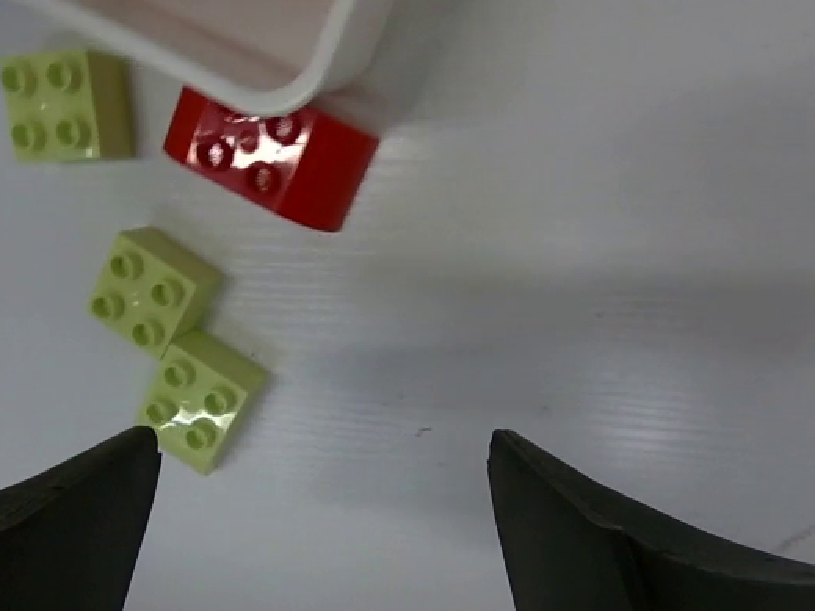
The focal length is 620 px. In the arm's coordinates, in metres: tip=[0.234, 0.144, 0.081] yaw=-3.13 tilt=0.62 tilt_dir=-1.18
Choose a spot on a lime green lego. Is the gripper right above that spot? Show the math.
Lime green lego: pixel (68, 94)
Where the gripper would land: (378, 365)
Gap right in the picture ≈ -0.092 m
Gap up in the picture ≈ 0.086 m
Picture right, in the arm's axes = (cos(yaw), sin(yaw)) = (cos(-3.13), sin(-3.13)) = (-1.000, -0.012)
Picture up, in the arm's axes = (-sin(yaw), cos(yaw)) = (0.012, -1.000)
Move = gap right · picture right + gap up · picture up = -0.092 · (-1.000, -0.012) + 0.086 · (0.012, -1.000) = (0.093, -0.085) m
Target = tip + move = (0.234, 0.144) + (0.093, -0.085) = (0.327, 0.059) m
Distance to move = √(0.093² + (-0.085)²) = 0.126 m
Lined up (within 0.02 m)? 0.126 ≥ 0.02, so no
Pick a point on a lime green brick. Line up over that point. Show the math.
Lime green brick: pixel (202, 390)
Where the gripper would land: (378, 365)
Gap right in the picture ≈ -0.055 m
Gap up in the picture ≈ -0.007 m
Picture right, in the arm's axes = (cos(yaw), sin(yaw)) = (cos(-3.13), sin(-3.13)) = (-1.000, -0.012)
Picture up, in the arm's axes = (-sin(yaw), cos(yaw)) = (0.012, -1.000)
Move = gap right · picture right + gap up · picture up = -0.055 · (-1.000, -0.012) + (-0.007) · (0.012, -1.000) = (0.055, 0.008) m
Target = tip + move = (0.234, 0.144) + (0.055, 0.008) = (0.289, 0.152) m
Distance to move = √(0.055² + 0.008²) = 0.056 m
Lined up before moving (within 0.02 m)? 0.056 ≥ 0.02, so no
